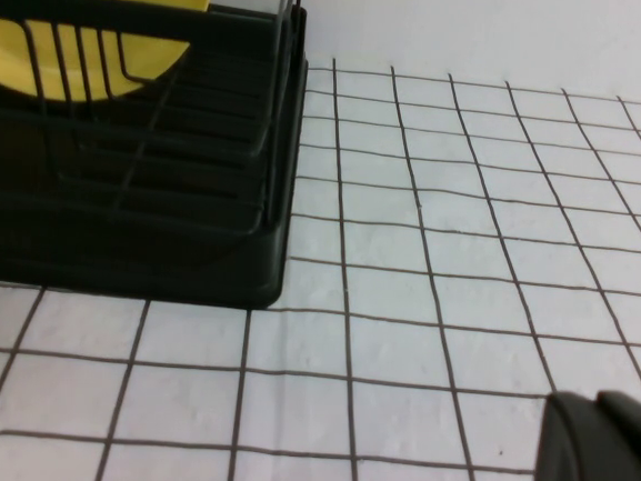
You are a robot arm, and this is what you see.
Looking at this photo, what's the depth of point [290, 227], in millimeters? 416 millimeters
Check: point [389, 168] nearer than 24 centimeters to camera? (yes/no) No
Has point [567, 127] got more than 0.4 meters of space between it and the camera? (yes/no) Yes
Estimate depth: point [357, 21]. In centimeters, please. 58.5 centimeters
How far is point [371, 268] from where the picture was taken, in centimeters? 40.0 centimeters
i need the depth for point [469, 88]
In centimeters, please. 60.6 centimeters
